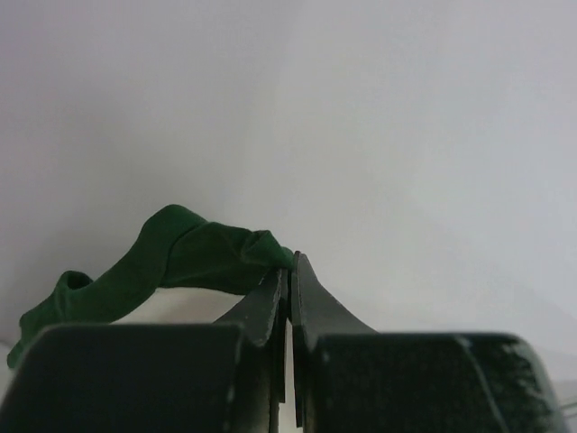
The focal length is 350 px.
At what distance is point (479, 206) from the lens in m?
0.430

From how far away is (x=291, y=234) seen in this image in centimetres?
43.6

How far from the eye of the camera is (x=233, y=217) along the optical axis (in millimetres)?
416

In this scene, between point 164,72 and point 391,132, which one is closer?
point 164,72

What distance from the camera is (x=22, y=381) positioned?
0.102 feet

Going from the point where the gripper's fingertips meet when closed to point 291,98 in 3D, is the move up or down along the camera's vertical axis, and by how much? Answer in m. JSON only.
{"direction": "up", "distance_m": 0.131}

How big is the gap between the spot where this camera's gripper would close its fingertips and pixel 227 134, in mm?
236

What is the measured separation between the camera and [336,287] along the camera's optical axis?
50.2 cm

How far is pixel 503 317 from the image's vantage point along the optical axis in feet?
1.886

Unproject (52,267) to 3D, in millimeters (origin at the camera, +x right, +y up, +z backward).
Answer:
(-308, -63, -447)

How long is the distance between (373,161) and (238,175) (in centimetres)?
14.7

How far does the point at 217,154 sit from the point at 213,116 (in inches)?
1.60

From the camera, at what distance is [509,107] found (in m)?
0.355

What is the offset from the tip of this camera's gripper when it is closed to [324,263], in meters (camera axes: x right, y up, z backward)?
(0.042, -0.043, -0.322)

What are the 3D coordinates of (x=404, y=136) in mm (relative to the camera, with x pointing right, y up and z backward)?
(115, 84, -367)

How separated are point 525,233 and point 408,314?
20.2 centimetres

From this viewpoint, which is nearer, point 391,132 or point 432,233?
point 391,132

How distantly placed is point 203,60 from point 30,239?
30.7cm

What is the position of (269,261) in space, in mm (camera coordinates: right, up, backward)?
(-10, -17, -141)

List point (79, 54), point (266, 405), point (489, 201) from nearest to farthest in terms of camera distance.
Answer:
point (266, 405), point (79, 54), point (489, 201)

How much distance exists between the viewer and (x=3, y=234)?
411 mm

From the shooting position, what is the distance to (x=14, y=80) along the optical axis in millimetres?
310

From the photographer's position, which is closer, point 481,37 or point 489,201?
point 481,37

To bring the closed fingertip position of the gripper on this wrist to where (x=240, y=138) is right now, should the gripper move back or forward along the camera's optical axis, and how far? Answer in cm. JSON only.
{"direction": "forward", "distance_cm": 20.7}

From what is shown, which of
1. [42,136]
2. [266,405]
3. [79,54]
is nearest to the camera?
[266,405]

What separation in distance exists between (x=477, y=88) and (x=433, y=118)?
0.156ft

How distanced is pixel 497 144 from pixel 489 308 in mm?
298
